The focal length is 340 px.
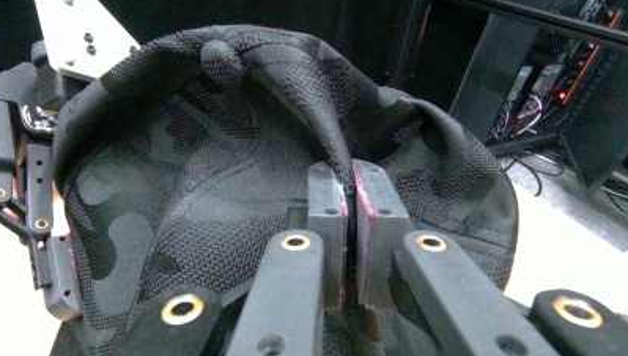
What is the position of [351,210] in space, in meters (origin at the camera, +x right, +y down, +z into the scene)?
(0.011, 0.009, 0.096)

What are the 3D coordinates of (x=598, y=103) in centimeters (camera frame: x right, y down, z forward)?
(160.8, -42.3, 190.7)

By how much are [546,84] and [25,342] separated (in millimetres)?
2467

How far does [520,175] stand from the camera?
1.958 m

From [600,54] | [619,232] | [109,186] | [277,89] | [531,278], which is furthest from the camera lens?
[600,54]

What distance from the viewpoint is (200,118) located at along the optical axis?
15.1 cm

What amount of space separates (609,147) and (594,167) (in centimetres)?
12.6

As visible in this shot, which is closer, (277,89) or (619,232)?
(277,89)

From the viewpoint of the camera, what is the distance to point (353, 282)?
0.094 meters

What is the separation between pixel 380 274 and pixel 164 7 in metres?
1.262

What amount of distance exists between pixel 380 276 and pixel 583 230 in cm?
46.4

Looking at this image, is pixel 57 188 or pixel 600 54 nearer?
pixel 57 188

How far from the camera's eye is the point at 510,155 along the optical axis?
209.5cm

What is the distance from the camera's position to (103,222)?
0.164 metres

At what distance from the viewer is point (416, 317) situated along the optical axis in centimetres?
6.6

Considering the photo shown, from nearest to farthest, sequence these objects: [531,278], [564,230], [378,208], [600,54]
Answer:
1. [378,208]
2. [531,278]
3. [564,230]
4. [600,54]

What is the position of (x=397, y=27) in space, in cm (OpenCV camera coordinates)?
(41.0, -73.9, 167.2)

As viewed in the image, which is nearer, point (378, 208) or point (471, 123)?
point (378, 208)

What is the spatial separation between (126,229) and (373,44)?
1711 mm

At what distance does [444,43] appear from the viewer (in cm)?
174.7

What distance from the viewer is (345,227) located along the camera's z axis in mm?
84

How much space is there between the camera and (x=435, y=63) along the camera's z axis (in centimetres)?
182.3

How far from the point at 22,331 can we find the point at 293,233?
318 millimetres
